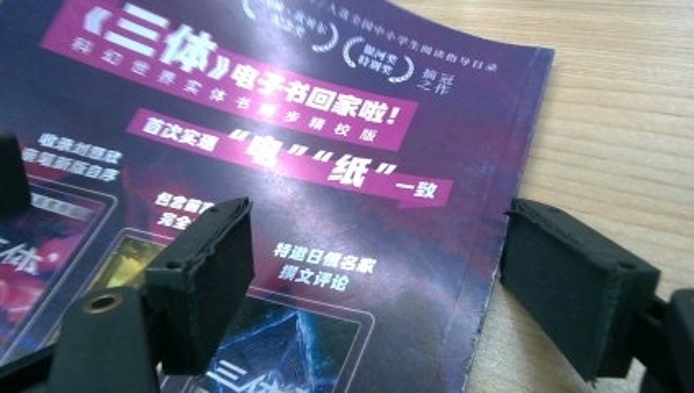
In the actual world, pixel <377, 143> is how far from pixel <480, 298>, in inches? 2.5
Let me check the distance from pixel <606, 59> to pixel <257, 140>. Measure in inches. 5.4
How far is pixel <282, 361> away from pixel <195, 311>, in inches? 1.6
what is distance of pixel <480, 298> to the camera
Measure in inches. 3.7
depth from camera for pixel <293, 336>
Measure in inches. 3.9
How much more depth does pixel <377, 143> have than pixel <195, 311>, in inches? 2.6
